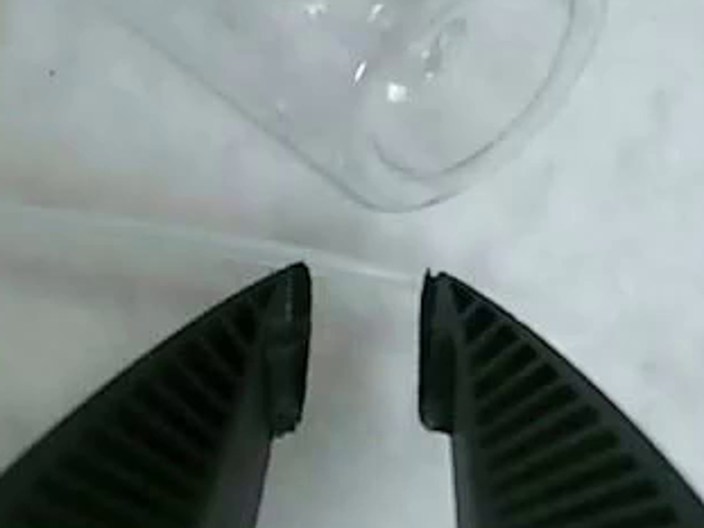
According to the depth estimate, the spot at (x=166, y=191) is 0.143 meters from the camera.
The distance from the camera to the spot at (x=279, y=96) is 0.142 meters.
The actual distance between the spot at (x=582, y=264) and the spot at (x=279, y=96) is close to 0.050 meters.
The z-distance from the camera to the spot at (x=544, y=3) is 0.143 meters.
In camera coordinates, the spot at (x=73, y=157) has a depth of 0.142 meters.
